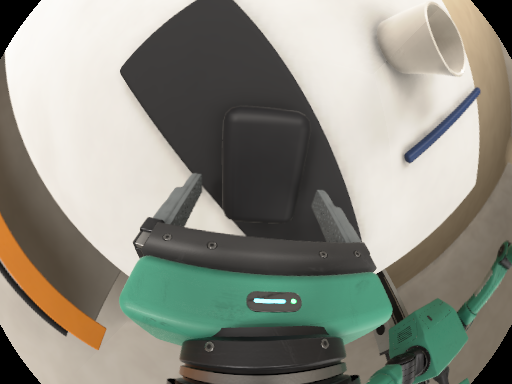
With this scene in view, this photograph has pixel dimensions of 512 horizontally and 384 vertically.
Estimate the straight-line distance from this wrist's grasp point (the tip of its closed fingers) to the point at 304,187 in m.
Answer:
0.06

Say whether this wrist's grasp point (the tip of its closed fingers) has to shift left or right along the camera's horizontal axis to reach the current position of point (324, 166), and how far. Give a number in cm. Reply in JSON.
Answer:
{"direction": "right", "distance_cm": 7.3}

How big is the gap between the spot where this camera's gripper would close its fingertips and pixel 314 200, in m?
0.06

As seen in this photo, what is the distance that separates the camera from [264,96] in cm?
14.7

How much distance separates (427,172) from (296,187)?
0.903ft

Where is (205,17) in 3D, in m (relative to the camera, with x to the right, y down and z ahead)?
(-0.049, -0.170, 0.103)

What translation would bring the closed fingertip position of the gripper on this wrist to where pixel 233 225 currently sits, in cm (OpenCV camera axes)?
(-3.6, 5.0, 8.3)

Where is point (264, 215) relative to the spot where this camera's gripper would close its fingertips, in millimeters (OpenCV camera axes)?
(5, 25, 10)

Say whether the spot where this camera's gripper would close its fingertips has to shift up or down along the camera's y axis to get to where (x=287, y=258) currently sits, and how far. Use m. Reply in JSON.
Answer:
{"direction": "down", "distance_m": 0.029}

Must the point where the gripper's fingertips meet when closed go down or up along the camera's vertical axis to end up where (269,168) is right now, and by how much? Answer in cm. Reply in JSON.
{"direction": "up", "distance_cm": 1.9}

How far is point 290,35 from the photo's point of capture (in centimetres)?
13.0

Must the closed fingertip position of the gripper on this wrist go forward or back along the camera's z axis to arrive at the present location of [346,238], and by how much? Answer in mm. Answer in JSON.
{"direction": "back", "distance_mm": 60}

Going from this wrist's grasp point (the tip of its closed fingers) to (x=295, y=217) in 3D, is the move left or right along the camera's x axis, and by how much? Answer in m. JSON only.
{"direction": "right", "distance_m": 0.047}

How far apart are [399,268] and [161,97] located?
2861 mm

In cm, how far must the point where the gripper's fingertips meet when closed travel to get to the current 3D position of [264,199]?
1.0

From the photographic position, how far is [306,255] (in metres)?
0.07

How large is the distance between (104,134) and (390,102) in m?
0.40

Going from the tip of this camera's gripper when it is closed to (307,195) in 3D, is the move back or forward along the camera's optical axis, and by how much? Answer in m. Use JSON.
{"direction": "forward", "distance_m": 0.034}

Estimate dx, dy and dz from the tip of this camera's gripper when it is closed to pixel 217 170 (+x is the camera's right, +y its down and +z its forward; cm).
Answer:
(-4.5, -2.2, 1.9)

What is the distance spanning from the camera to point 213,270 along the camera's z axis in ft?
0.19
